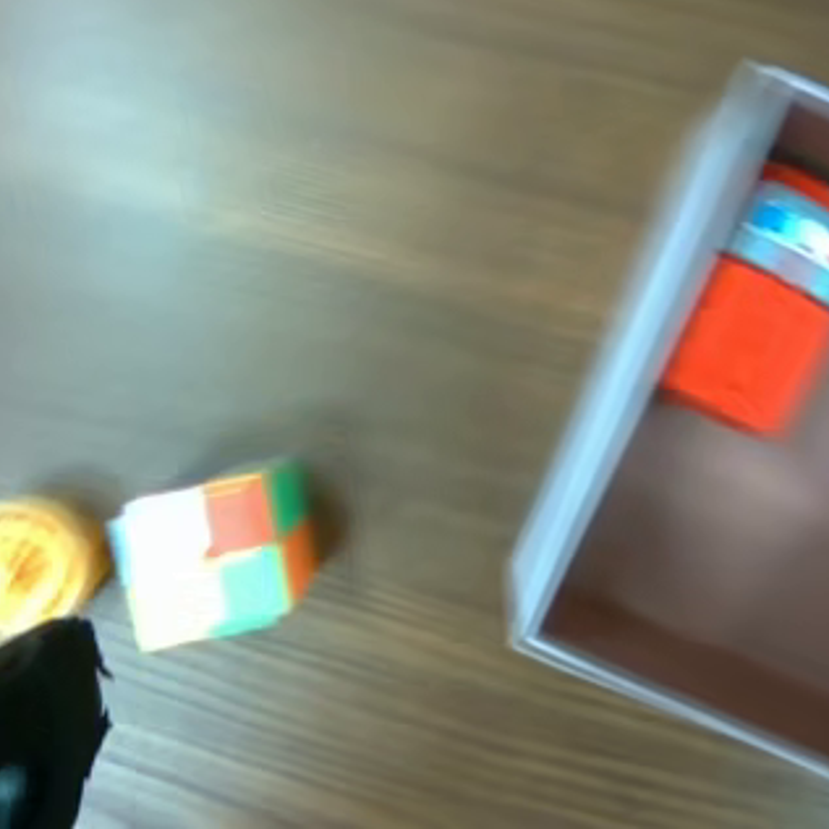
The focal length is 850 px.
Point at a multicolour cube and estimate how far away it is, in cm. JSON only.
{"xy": [213, 542], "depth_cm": 29.6}
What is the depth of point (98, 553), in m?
0.339
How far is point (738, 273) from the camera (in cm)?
27.5
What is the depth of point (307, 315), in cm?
34.1
